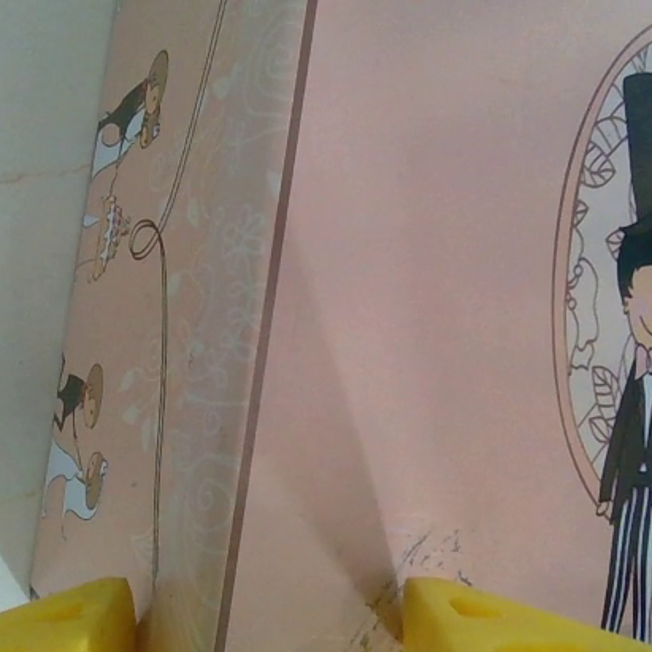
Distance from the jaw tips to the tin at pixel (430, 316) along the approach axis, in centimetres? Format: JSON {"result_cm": 1.9}
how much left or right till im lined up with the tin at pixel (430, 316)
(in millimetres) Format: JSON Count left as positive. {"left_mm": -24}
